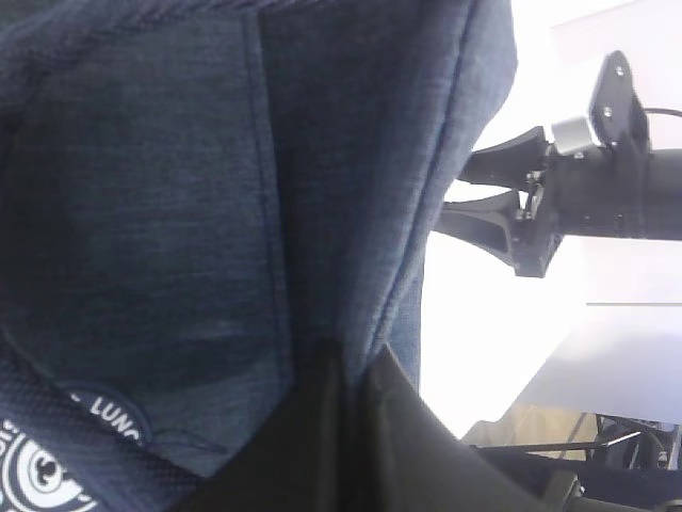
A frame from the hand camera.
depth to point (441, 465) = 71 millimeters
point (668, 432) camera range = 1598 millimeters
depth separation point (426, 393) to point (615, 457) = 1246 millimeters
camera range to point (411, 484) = 66 millimeters
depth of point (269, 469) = 70 millimeters
